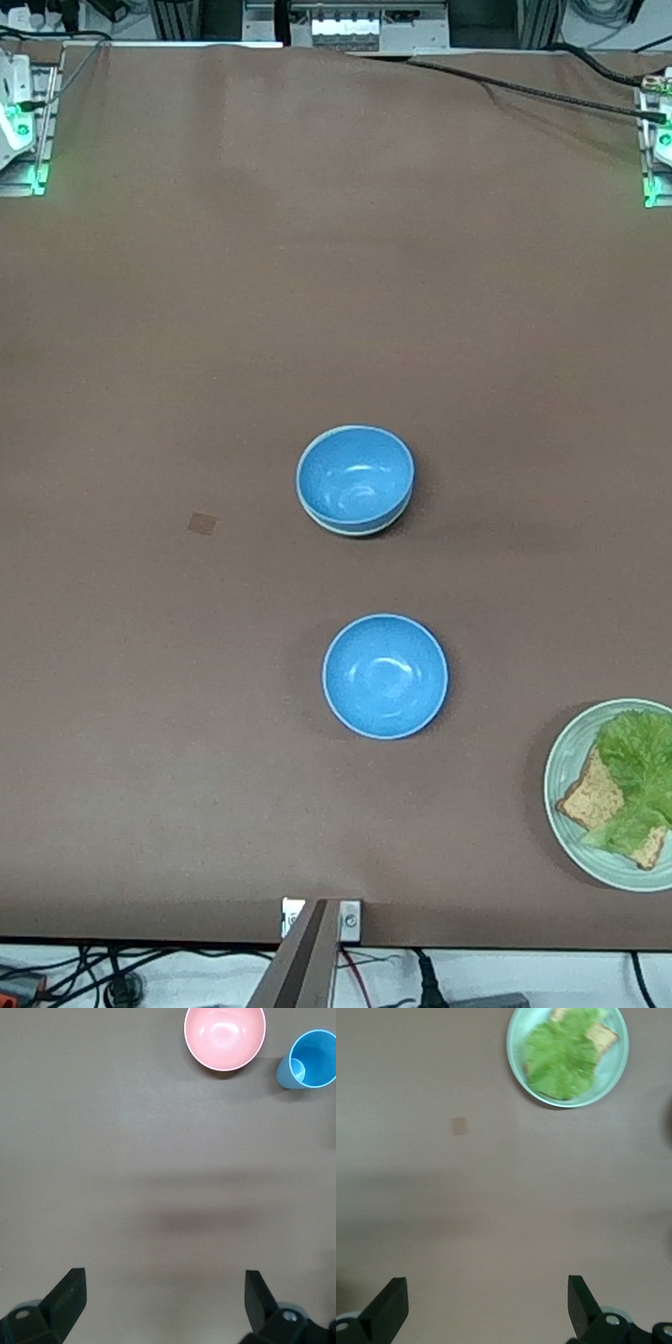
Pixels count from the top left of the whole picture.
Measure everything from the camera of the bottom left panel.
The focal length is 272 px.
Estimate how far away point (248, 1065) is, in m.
0.51
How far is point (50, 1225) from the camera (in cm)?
56.3
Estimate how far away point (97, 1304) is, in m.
0.59
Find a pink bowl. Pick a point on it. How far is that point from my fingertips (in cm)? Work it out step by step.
Where the fingertips would meet: at (168, 1275), depth ≈ 16.4 cm
Pink bowl: at (225, 1038), depth ≈ 48.7 cm
Forward = object depth - fingertip depth = 48.7 - 16.4 = 32.3 cm
Right of the fingertips ≈ 8.2 cm
Down from the fingertips ≈ -31.1 cm
Straight-line distance = √(forward² + right² + down²) = √(32.3² + 8.2² + (-31.1)²) = 45.6 cm
